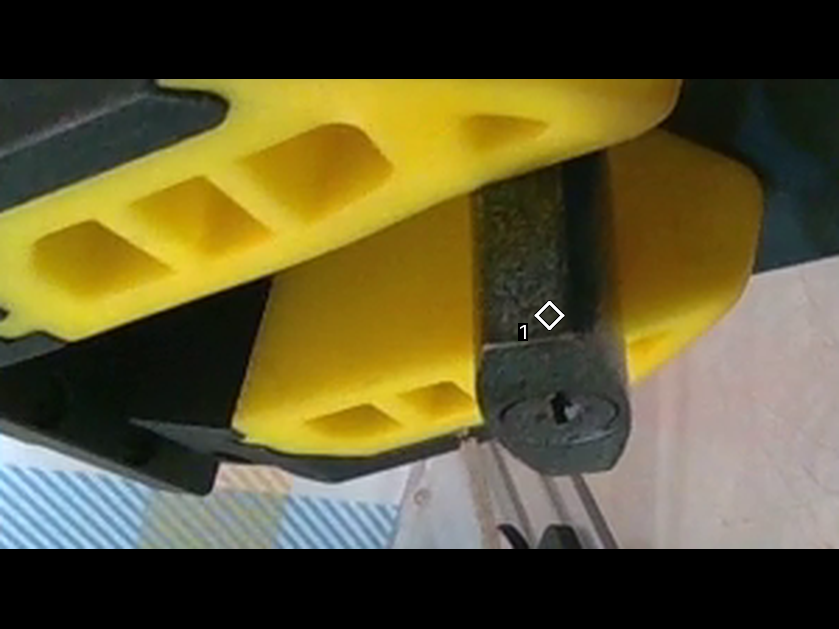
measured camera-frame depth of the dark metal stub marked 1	0.088 meters
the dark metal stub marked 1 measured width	0.011 meters
